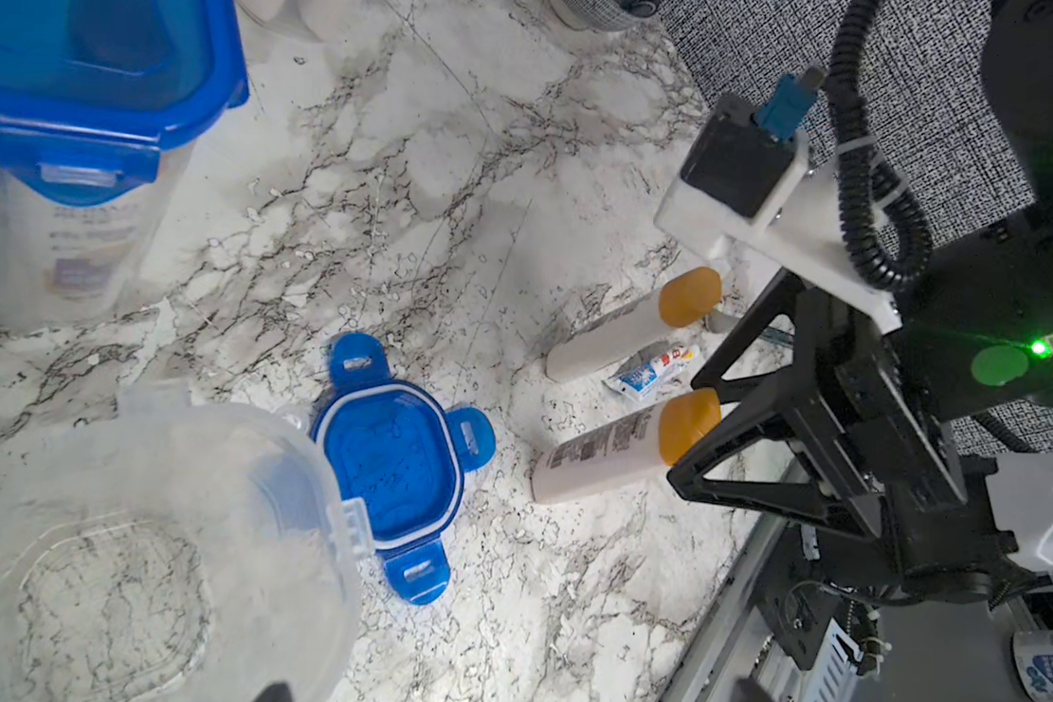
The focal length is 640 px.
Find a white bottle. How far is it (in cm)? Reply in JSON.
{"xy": [678, 305], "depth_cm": 33.2}
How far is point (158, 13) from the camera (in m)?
0.170
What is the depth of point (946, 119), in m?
0.613
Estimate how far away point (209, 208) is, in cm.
30.7
